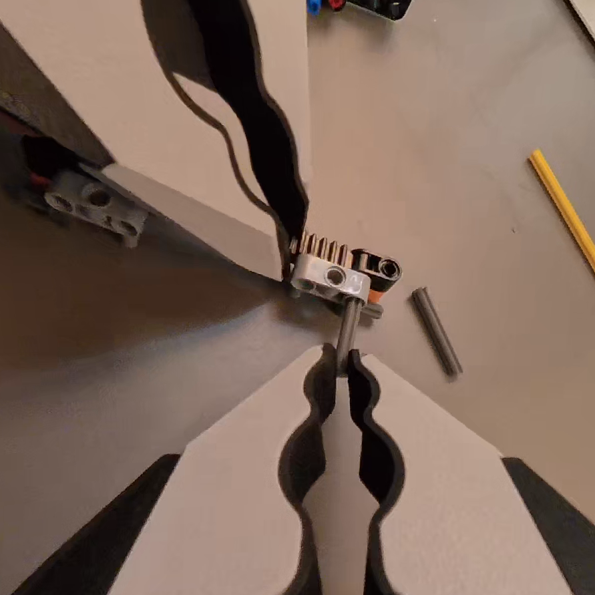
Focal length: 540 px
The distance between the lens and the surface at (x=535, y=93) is 24.5cm.
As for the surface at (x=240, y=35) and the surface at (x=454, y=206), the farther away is the surface at (x=454, y=206).
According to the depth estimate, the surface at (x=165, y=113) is 11.6cm from the camera.
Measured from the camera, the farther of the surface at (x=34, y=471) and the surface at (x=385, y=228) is the surface at (x=385, y=228).
